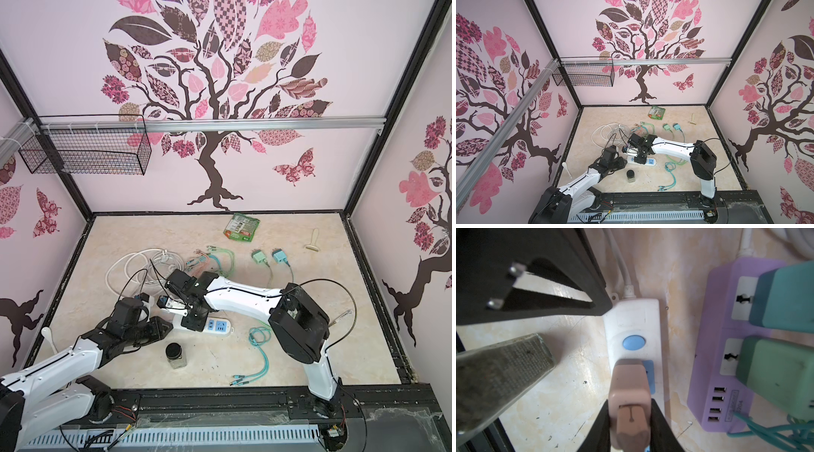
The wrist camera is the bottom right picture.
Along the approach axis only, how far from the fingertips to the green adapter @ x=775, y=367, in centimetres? 0.5 centimeters.
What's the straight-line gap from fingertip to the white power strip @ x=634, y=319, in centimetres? 6.5 centimeters.
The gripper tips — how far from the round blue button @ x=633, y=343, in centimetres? 4.6 centimeters.
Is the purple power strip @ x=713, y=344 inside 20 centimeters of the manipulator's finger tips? Yep.
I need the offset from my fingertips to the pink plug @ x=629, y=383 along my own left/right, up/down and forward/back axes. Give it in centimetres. Right 0.1 centimeters, then up 2.6 centimeters, then back 0.4 centimeters.
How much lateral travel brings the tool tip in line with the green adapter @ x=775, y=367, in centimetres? Right 10.2 centimeters.
